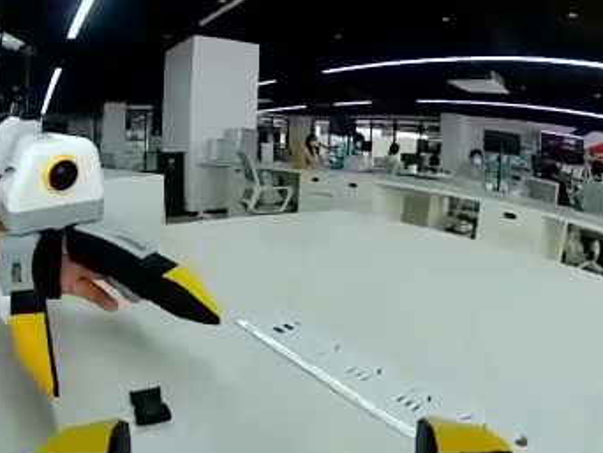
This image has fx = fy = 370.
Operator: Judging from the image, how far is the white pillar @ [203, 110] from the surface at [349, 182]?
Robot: It's about 274cm.
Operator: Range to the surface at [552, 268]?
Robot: I'd estimate 54cm.
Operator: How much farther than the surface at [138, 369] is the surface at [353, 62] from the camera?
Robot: 476cm.
